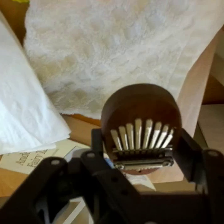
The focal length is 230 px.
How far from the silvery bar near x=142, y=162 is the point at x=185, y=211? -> ~6.3 centimetres
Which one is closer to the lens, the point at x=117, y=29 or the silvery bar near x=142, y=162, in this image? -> the silvery bar near x=142, y=162
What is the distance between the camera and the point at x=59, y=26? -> ~18.2 centimetres
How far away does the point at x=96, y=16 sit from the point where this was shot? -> ~17.7 centimetres
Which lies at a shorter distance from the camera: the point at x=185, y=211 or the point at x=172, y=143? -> the point at x=185, y=211
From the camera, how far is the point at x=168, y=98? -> ~13.7 centimetres
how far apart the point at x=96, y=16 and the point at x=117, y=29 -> ~2.0 centimetres
